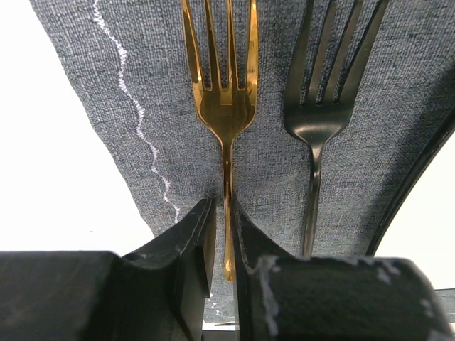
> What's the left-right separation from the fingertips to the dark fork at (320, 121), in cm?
4.0 centimeters right to line up with the dark fork at (320, 121).
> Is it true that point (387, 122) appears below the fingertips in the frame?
No.
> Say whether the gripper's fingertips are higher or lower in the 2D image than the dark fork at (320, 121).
In the 2D image, the gripper's fingertips appear lower than the dark fork at (320, 121).
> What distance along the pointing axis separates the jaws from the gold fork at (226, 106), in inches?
0.2 inches from the fingertips.
